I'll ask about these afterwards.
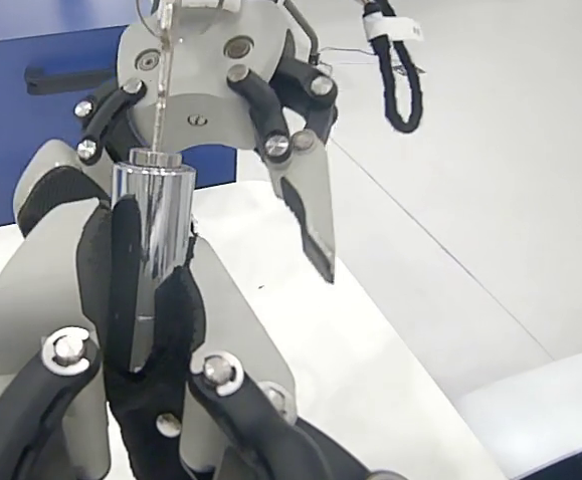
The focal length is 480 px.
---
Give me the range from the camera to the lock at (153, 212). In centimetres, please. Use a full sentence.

The distance from the camera to the lock at (153, 212) is 11.5 cm.

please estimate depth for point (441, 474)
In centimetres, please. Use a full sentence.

The camera sees point (441, 474) at a depth of 40.1 cm.

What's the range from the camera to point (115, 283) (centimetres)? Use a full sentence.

Point (115, 283) sits 11.1 cm from the camera.

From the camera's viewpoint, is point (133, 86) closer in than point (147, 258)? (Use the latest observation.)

no

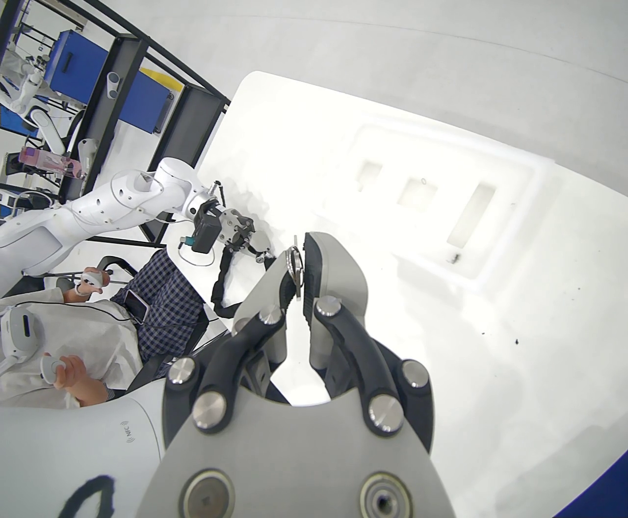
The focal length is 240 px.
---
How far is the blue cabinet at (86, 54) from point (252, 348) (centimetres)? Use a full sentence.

From the blue cabinet at (86, 54) to point (252, 348) it is 238.6 cm.

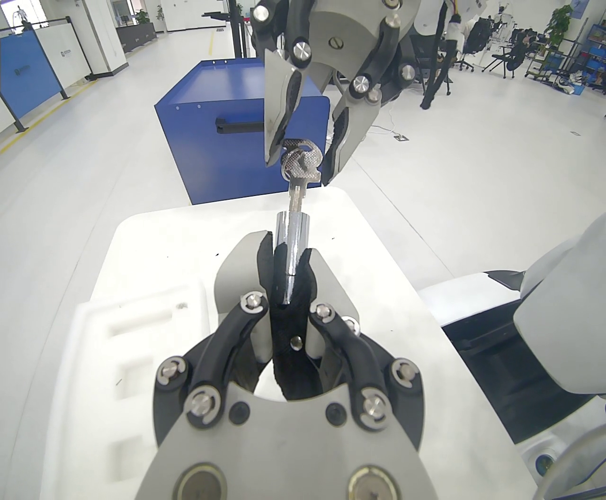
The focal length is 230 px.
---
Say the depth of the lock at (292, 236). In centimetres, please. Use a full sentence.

Along the camera's viewing axis, the lock at (292, 236) is 12.0 cm out.

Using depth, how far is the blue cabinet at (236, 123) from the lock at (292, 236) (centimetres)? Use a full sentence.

The real-world distance between the blue cabinet at (236, 123) and the lock at (292, 236) is approximately 52.2 cm.

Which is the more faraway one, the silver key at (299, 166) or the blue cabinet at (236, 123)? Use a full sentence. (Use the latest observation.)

Of the two, the silver key at (299, 166) and the blue cabinet at (236, 123), the farther is the blue cabinet.

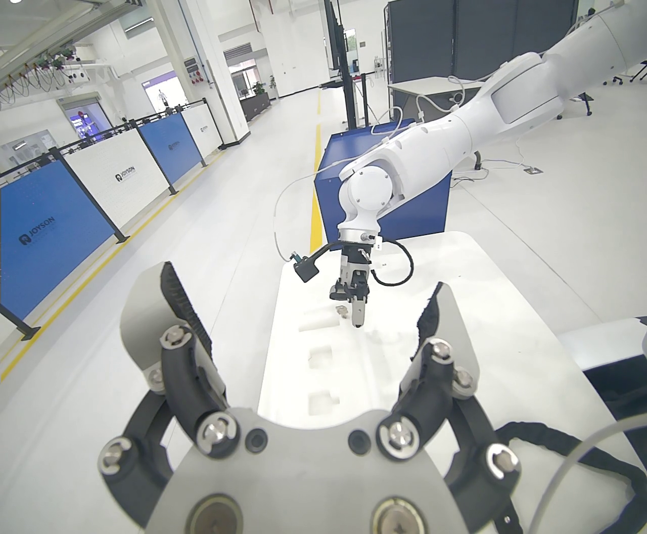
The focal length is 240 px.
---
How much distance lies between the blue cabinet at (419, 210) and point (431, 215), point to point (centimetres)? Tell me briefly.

Straight-line distance, the blue cabinet at (419, 210) to point (431, 215): 4.7 cm.

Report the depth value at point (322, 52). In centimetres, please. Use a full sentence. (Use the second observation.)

The distance from the camera to point (322, 52) is 123.5 cm.

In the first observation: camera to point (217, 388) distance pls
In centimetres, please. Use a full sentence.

The distance from the camera to point (217, 388) is 8.5 cm.

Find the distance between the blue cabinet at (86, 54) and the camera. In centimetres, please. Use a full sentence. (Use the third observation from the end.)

The picture puts the blue cabinet at (86, 54) at a depth of 139.8 cm.

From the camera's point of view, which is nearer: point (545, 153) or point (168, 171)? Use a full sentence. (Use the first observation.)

Between point (545, 153) and point (168, 171), the one that comes first in depth is point (168, 171).

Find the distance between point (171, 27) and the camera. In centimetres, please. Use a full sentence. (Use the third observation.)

The range from the camera to point (171, 27) is 531.3 cm.

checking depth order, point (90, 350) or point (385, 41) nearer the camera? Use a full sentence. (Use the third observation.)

In the depth comparison of point (90, 350) and point (385, 41), the closer one is point (385, 41).

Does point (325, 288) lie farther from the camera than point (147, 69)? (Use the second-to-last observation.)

no

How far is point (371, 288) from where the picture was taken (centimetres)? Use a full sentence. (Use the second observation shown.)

The camera sees point (371, 288) at a depth of 42.4 cm.

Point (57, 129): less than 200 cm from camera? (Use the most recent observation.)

no

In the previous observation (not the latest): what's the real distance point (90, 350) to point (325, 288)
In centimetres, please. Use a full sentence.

The vector from point (90, 350) to point (325, 288) has a length of 40.1 cm.

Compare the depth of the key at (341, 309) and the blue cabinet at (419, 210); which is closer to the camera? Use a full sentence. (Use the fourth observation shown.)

Of the blue cabinet at (419, 210) and the key at (341, 309), the one nearer the lens is the key.

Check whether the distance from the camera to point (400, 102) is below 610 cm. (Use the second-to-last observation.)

yes

